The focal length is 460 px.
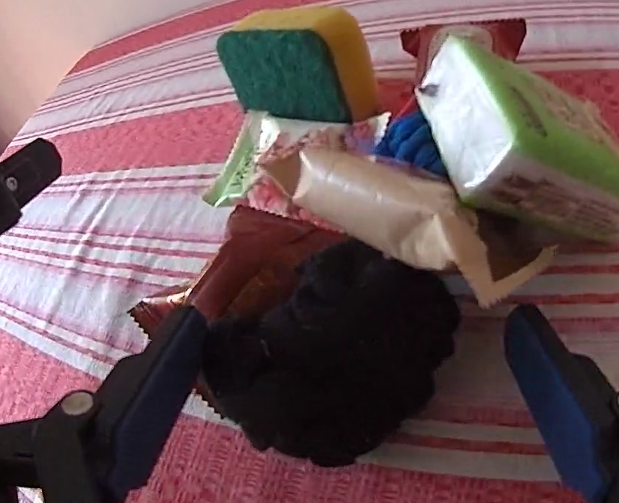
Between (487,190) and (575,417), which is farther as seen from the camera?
(487,190)

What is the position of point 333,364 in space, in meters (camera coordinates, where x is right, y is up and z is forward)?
(0.005, -0.027, 0.106)

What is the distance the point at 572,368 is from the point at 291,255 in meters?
0.09

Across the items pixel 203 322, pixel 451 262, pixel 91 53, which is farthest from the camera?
pixel 91 53

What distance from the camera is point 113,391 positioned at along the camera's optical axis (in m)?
0.08

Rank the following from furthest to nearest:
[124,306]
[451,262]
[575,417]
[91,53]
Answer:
[91,53] > [124,306] > [451,262] > [575,417]

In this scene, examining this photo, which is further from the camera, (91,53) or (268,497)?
(91,53)

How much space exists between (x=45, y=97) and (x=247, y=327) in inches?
28.71

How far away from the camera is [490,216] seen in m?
0.11

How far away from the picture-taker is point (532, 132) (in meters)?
0.09

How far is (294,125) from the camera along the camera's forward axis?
195 millimetres

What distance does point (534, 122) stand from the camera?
0.316 ft

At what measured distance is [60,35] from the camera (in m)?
0.51

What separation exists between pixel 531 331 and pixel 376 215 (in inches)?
1.80

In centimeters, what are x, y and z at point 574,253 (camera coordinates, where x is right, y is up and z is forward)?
(8.5, -0.3, 12.9)

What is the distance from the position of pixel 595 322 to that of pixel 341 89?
131 mm

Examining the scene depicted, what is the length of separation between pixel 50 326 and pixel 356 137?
183 mm

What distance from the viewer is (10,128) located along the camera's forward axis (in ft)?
2.47

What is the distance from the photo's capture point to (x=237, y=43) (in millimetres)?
186

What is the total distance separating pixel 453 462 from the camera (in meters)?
0.11

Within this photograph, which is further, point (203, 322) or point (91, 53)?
point (91, 53)

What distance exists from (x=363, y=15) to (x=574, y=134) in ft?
0.71

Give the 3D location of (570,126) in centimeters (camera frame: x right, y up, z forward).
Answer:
(7.0, 3.2, 10.4)
